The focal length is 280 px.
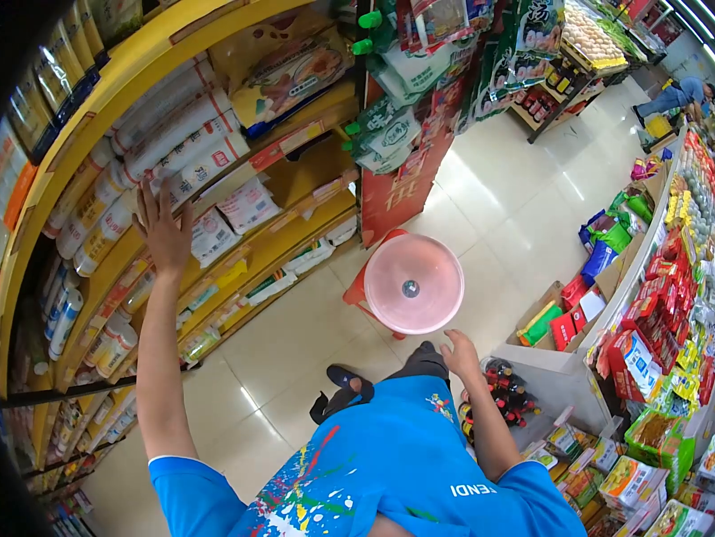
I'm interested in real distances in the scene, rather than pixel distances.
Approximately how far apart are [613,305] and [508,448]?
0.727m

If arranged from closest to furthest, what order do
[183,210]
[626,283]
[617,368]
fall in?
[183,210] < [617,368] < [626,283]

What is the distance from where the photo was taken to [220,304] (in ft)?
3.103

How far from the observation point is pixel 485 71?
446 mm

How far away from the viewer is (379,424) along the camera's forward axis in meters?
0.365

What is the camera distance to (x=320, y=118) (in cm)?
46.3

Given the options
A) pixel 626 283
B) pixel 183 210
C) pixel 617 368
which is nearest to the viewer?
pixel 183 210

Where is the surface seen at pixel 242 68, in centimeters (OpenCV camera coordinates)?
(-21.6, -35.0, 36.1)

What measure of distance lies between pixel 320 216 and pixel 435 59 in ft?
2.303

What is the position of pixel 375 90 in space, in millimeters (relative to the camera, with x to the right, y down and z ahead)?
(22, -318, 419)

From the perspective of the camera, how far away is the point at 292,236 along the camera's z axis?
96.2cm

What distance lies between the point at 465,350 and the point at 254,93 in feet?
2.049

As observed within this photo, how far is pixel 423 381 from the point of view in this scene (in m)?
0.637

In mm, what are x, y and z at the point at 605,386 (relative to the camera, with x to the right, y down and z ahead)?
(790, 384, 558)

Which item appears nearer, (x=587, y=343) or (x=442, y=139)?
(x=587, y=343)

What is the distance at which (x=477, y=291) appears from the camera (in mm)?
1438

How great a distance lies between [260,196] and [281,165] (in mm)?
156

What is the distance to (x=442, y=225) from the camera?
4.989 ft

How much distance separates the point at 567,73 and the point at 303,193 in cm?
179.8

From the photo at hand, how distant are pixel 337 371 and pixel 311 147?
106.7 cm

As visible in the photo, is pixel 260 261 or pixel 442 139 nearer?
pixel 442 139

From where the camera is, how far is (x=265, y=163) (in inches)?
18.39

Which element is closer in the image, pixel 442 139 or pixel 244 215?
pixel 244 215
